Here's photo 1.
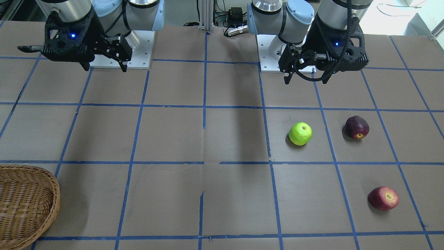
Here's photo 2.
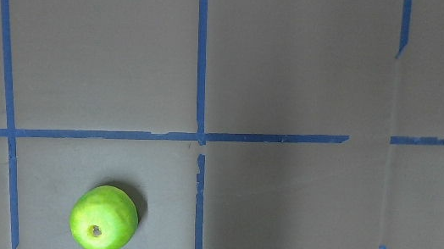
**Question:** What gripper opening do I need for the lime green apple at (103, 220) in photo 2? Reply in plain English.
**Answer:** Around 8.0 cm, I'd say.

